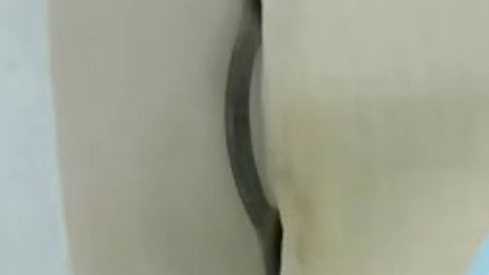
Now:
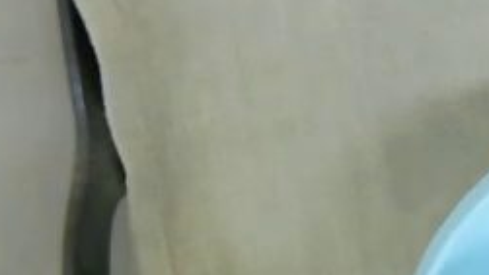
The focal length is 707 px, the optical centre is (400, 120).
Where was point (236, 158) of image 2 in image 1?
[277, 35]
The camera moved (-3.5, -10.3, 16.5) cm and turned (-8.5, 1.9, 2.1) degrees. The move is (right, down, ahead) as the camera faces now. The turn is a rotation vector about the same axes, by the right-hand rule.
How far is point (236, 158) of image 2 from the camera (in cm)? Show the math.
Match in image 1: (277, 35)
Lens distortion: small
With the camera's turn undone = (277, 35) rotated by (8.5, -1.9, -2.1) degrees = (244, -70)
Disparity in y = -70 - 158 = -228 px
Pixels from centre = -70 - 120 = -190 px
Depth = (focal length · move down - pixels from centre · move ahead) / disparity = (707 · (-10.3) - (-190) · 16.5) / (-228) = (-7282.1 - (-3135)) / (-228) = -4147.1 / (-228) = 18.2 cm
